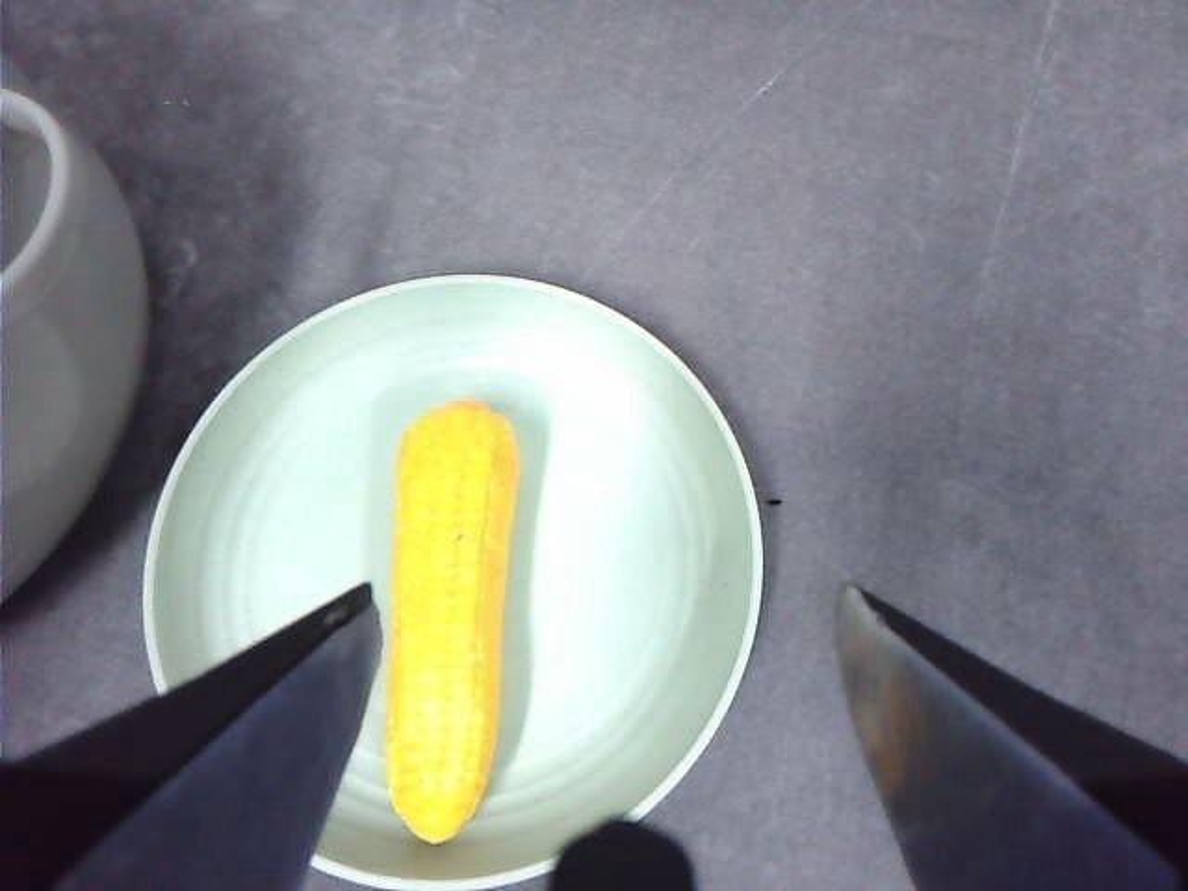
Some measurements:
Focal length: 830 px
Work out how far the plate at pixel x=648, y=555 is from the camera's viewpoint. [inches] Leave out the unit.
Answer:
11.7
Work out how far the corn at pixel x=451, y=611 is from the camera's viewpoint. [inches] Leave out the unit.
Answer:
10.0
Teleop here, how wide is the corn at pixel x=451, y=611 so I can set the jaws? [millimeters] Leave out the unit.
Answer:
36
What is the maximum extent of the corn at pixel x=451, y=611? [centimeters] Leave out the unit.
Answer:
13.7
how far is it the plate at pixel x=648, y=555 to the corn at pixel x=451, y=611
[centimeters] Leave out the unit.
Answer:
7.6
